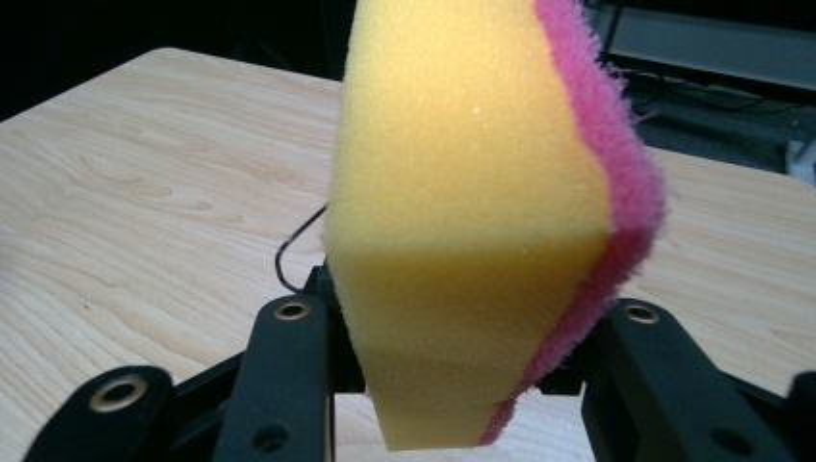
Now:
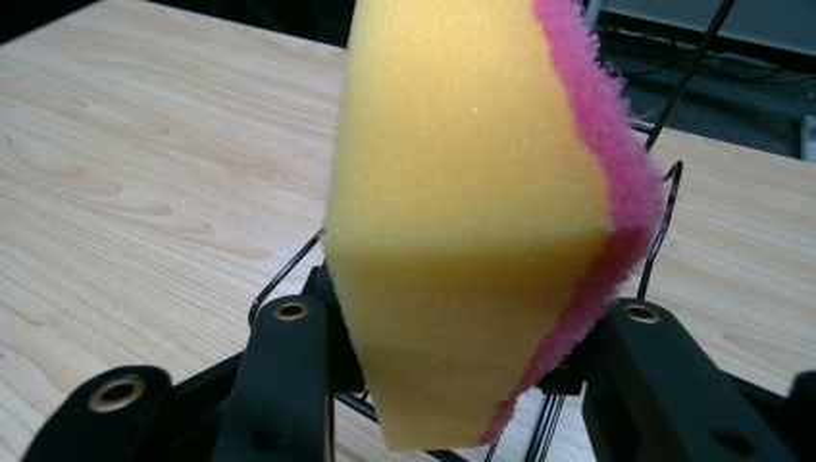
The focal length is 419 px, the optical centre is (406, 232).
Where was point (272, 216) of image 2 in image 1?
[290, 209]
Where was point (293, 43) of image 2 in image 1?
[307, 80]
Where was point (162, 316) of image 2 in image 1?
[206, 279]
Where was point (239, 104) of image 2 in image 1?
[263, 128]
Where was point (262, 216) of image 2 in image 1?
[282, 209]
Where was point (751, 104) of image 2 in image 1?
[737, 132]
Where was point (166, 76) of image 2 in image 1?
[204, 107]
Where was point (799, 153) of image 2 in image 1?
[785, 173]
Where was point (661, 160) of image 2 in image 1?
hidden
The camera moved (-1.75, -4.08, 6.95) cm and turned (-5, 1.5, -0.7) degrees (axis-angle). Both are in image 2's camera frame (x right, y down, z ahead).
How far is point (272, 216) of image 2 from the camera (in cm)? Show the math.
In image 1: (290, 209)
Lens distortion: small
With the camera's turn undone = (290, 209) rotated by (5, -1.5, 0.7) degrees = (278, 170)
Disparity in y = 170 - 216 = -46 px
Pixels from centre = 170 - 232 = -62 px
Depth = (focal length * move down - pixels from centre * move ahead) / disparity = (419 * (-4.08) - (-62) * 6.95) / (-46) = (-1709.52 - (-430.9)) / (-46) = -1278.62 / (-46) = 27.8 cm
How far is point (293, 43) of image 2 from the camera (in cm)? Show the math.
In image 1: (307, 80)
Lens distortion: small
With the camera's turn undone = (307, 80) rotated by (5, -1.5, 0.7) degrees = (294, 35)
Disparity in y = 35 - 43 = -8 px, too small to triangulate
Estimated depth ~ 42.7 cm
